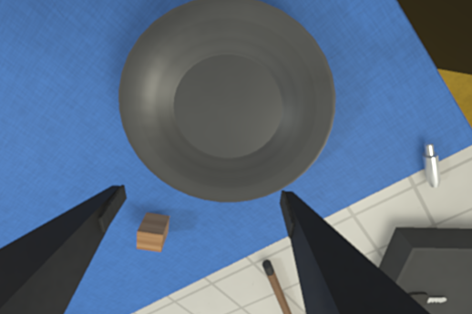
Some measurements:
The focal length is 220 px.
For a straight-on approach to the tray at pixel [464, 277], shift the end effector 26.3cm right and 18.0cm down.
To point right at the key, I need to shift 23.1cm right and 21.2cm down.
Seen from the wrist camera, the pencil is offset from the fingertips by 6.2cm right.
The left/right displacement of the plate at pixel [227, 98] relative to the tool tip is 0.8cm right.
Seen from the wrist camera, the pencil sits off the gripper axis vertically, at 19.8cm down.
Distance from the claw tips to the cube is estimated at 12.7cm.
Pointing the fingers straight at pixel [377, 79] calls for a shift of 11.6cm right and 3.2cm up.
The off-center distance of pixel [169, 221] from the gripper centerline is 4.9cm left.
